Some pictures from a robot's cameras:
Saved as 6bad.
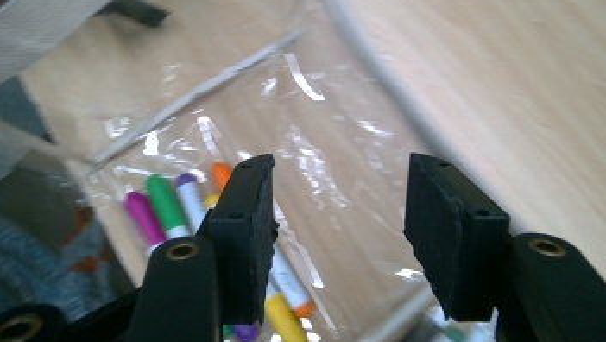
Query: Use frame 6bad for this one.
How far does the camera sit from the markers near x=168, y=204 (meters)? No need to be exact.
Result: 0.29 meters.
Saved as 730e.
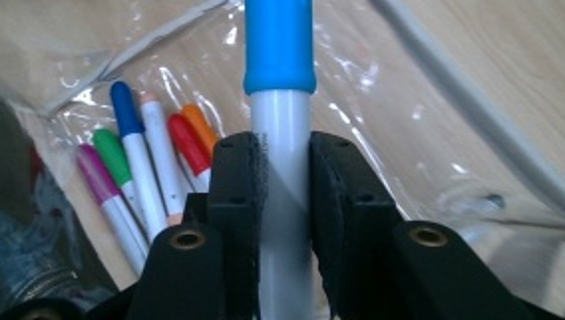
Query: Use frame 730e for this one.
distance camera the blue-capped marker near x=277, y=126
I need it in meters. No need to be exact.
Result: 0.11 meters.
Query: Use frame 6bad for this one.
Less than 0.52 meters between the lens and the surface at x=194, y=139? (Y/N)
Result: Y.
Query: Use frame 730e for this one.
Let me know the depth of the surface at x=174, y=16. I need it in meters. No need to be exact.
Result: 0.34 meters.
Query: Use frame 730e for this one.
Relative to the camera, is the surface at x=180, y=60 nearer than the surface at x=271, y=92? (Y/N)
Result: N.
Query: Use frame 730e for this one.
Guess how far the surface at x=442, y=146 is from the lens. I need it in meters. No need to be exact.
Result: 0.34 meters.
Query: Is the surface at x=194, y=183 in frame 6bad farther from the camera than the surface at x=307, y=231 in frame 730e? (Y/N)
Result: Y.
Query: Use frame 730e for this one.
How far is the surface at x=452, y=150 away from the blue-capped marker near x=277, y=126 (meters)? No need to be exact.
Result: 0.26 meters.
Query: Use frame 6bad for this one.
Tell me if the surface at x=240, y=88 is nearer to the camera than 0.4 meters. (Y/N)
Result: Y.
